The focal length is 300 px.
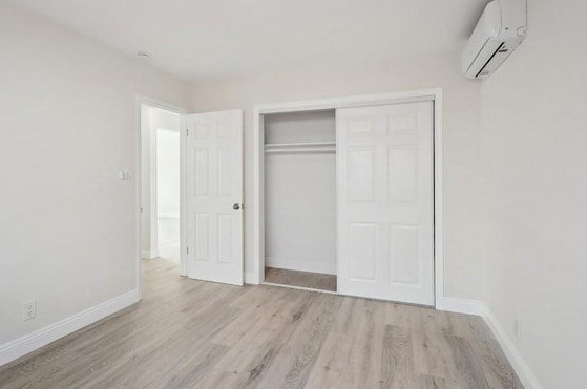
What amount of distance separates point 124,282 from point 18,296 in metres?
0.93

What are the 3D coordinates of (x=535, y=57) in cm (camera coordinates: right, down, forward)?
(142, -81, 183)

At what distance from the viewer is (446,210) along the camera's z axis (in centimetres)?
301

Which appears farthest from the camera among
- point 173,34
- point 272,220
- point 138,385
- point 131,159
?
point 272,220

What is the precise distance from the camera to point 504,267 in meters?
2.37

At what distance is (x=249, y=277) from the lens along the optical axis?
3.71 meters

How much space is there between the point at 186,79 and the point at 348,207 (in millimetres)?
2558

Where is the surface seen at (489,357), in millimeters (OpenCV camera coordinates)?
(1399, 1164, 2227)

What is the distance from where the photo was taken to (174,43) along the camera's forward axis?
8.96 feet

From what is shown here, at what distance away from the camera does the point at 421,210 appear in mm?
3111

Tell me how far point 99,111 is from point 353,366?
2999 millimetres

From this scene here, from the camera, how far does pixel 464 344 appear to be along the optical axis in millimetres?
2397

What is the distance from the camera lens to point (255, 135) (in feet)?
11.9

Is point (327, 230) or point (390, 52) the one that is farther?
point (327, 230)

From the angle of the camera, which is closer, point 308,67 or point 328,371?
point 328,371

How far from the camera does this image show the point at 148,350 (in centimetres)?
220

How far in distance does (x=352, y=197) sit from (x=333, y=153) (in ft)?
3.13

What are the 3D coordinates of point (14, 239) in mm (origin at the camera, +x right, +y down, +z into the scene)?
(-2020, 326, 2068)

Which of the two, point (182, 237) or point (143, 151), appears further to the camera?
point (143, 151)

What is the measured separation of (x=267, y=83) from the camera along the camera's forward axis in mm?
3560

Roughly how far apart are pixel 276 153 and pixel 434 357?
300 cm

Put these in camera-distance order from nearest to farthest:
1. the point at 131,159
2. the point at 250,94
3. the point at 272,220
the point at 131,159 < the point at 250,94 < the point at 272,220

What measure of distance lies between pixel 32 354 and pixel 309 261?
3037 millimetres
